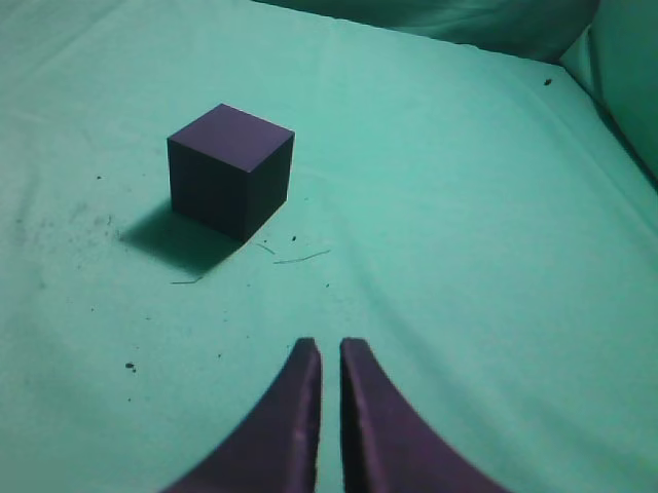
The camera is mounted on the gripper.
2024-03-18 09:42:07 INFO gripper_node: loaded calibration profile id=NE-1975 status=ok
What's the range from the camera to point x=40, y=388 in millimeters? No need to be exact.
223 mm.
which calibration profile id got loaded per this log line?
The loaded calibration profile id is NE-1975.
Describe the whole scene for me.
A dark cube sits toward the upper left on a green, slightly rumpled surface with scattered dark specks and a few thin dark marks. Two dark, blurry gripper fingers poke in from the bottom edge. The rest of the surface is mostly clear.
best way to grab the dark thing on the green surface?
Pinch it squarely across two opposite sides.
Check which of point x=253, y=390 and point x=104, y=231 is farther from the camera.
Point x=104, y=231.
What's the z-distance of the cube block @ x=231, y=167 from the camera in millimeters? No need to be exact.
269 mm.
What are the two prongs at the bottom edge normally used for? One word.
Gripping
